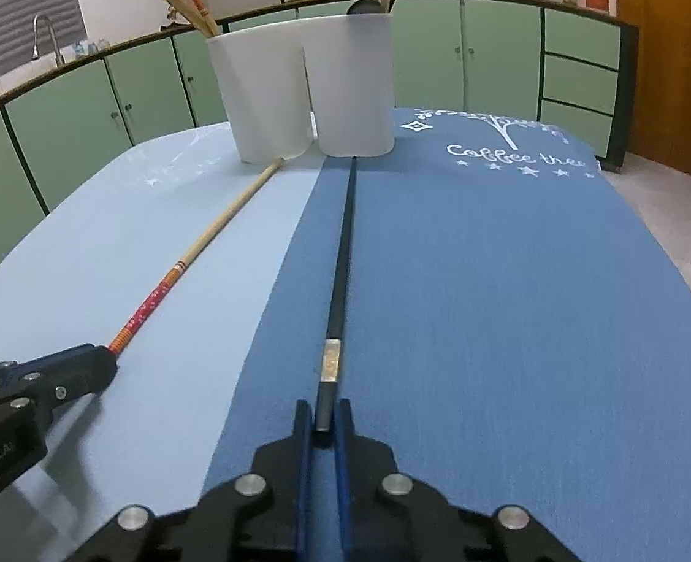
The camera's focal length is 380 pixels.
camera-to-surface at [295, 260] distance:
19.7 cm
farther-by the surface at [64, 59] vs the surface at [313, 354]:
117.1 cm
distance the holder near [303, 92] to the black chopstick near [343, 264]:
18.0 cm
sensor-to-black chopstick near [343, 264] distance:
18.6 cm
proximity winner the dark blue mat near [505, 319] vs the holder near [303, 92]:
the dark blue mat
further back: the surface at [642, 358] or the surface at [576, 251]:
the surface at [576, 251]
